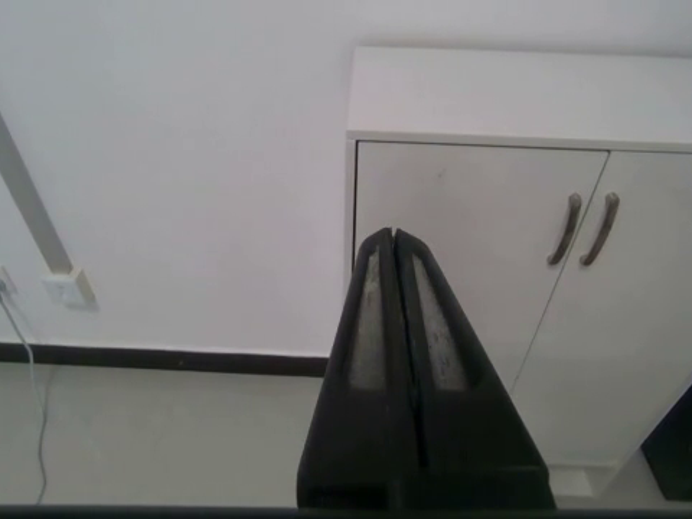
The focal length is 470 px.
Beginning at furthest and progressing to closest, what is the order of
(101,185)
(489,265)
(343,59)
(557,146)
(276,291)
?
(276,291), (101,185), (343,59), (489,265), (557,146)

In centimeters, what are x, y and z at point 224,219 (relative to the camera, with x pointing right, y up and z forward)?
(-20.5, 6.7, 79.9)

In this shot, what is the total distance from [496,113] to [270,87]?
340 millimetres

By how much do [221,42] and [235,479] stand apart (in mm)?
756

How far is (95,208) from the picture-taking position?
0.792 metres

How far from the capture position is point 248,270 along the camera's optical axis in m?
0.869

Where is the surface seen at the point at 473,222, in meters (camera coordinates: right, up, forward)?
(0.126, 0.037, 0.468)

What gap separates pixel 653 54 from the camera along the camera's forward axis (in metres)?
0.614

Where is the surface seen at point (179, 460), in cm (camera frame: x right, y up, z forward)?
(-32.5, -39.2, 91.8)

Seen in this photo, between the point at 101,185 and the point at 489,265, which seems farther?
the point at 101,185

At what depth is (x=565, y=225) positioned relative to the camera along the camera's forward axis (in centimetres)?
47.0

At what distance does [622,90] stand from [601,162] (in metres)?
0.142

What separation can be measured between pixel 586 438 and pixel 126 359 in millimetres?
914

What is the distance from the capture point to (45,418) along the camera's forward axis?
977 mm

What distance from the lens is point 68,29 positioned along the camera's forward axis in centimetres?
61.7

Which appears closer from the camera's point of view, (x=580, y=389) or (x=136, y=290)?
(x=580, y=389)

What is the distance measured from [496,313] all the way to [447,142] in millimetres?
237

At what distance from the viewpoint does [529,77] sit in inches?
20.83

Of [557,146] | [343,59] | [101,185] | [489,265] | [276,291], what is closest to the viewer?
[557,146]

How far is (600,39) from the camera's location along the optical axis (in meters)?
0.604

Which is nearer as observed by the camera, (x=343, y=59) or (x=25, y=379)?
(x=343, y=59)

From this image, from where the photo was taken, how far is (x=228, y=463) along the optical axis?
915mm

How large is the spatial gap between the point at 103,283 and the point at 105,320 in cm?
11.1
